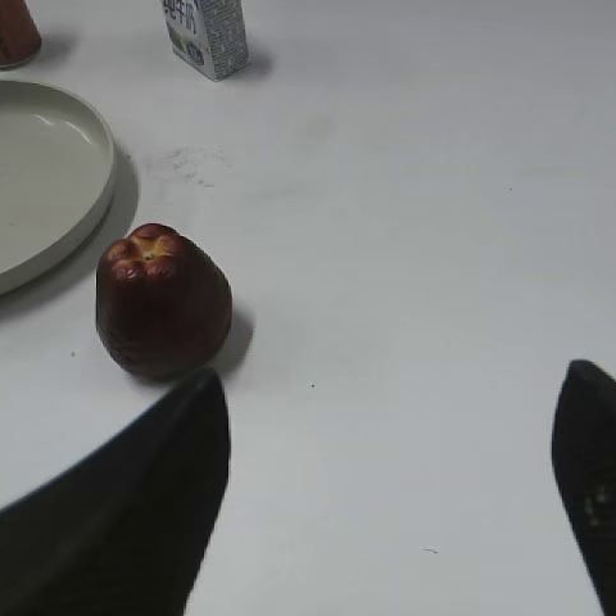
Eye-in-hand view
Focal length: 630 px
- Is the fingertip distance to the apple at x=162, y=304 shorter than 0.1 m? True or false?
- false
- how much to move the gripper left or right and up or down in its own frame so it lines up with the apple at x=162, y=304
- left 0.114 m, down 0.068 m
